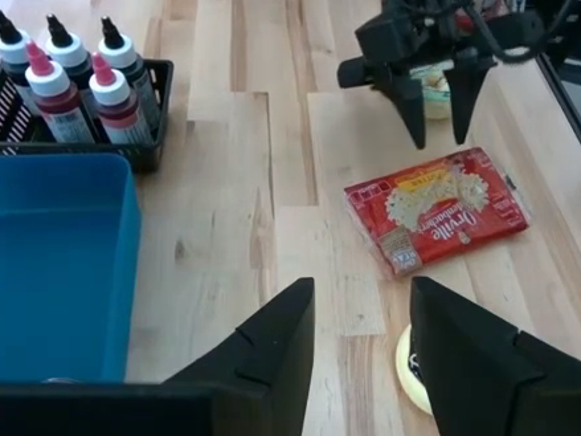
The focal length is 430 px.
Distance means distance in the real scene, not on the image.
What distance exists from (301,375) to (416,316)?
3.4cm

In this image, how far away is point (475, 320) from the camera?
0.252 ft

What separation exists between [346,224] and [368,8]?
1.168ft

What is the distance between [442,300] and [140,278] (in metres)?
0.324

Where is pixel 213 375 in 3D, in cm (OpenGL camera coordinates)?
(-1.0, -2.2, -6.0)

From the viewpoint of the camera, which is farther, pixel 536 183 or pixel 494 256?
pixel 536 183

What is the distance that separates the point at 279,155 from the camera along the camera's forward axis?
444 mm

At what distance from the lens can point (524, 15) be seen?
319 millimetres

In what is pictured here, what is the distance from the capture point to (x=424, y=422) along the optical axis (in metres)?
0.315

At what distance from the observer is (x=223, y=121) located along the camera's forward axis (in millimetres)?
466

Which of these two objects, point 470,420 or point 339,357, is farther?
point 339,357

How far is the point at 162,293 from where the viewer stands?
1.192 feet

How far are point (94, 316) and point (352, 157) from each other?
0.279 m

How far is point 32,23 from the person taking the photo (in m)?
0.534

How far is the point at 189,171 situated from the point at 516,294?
0.329 metres

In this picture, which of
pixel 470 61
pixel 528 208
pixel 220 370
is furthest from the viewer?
pixel 528 208

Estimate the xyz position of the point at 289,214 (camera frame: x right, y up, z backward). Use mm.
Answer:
(0, 4, -409)

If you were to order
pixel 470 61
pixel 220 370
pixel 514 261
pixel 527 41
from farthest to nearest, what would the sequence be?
pixel 514 261
pixel 470 61
pixel 527 41
pixel 220 370

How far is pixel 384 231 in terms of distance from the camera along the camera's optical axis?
38.3 cm

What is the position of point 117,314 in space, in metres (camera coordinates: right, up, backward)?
(-0.118, -0.066, -0.304)

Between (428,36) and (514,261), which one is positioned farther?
(514,261)

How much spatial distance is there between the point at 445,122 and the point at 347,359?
295 millimetres

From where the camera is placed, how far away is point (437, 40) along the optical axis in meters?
0.360
